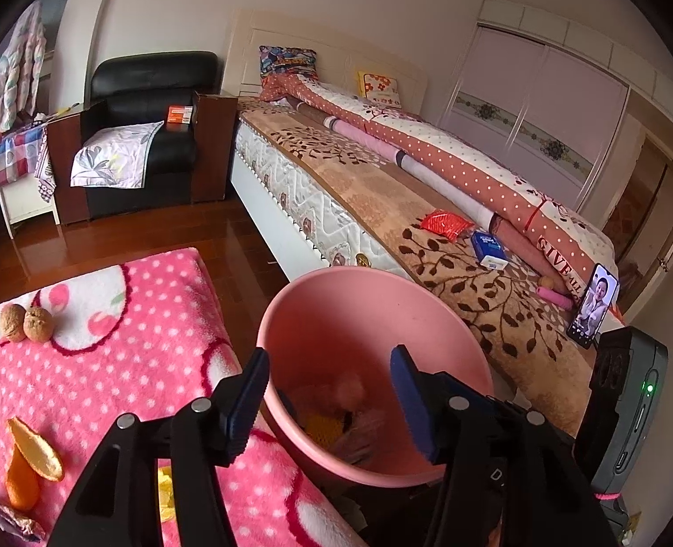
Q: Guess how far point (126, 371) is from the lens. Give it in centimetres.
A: 16.2 centimetres.
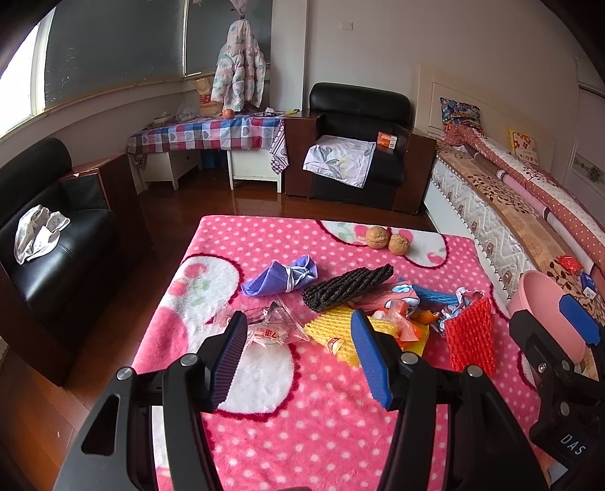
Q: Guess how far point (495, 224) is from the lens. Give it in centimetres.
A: 63.4 centimetres.
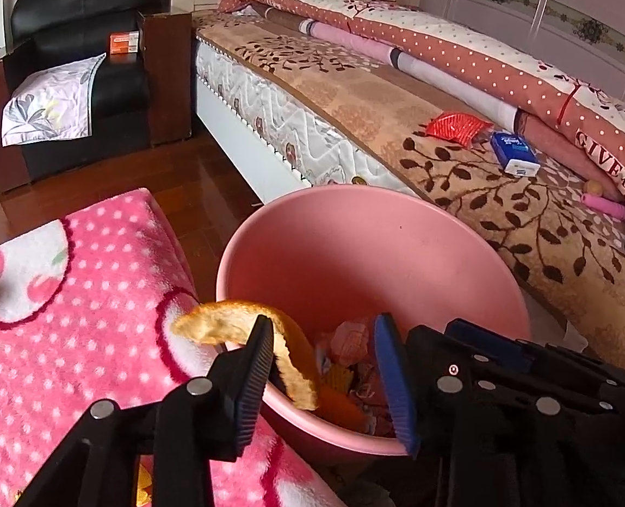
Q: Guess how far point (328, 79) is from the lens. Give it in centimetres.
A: 58.4 centimetres.
